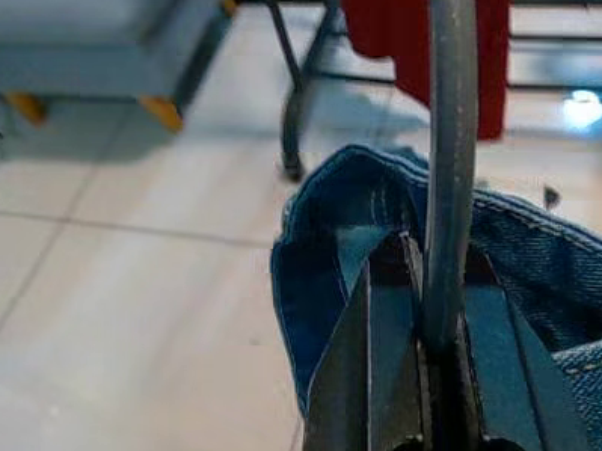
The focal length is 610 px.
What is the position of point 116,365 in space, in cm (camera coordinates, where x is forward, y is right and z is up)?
(97.9, -27.0, -20.7)

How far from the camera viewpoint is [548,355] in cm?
7.3

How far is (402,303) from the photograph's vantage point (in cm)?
8.1

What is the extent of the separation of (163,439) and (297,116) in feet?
1.685

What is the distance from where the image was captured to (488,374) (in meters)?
0.070

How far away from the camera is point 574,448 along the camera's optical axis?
2.53 inches

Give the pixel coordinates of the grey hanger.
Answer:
(441, 71)

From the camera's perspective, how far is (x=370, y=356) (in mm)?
73

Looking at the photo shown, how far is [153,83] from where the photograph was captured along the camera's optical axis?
1036 mm

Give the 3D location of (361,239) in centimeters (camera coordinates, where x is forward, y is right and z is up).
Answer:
(15.1, 1.5, -0.3)

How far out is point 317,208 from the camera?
15.1 cm

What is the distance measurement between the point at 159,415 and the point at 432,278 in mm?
911

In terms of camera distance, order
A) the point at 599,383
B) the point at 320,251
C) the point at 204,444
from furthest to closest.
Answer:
the point at 204,444
the point at 320,251
the point at 599,383

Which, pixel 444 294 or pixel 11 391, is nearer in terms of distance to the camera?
pixel 444 294

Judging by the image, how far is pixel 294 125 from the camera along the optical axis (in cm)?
100.2

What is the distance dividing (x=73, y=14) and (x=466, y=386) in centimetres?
96.3

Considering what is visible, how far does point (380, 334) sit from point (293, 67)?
3.092 feet

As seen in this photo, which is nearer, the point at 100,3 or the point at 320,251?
the point at 320,251
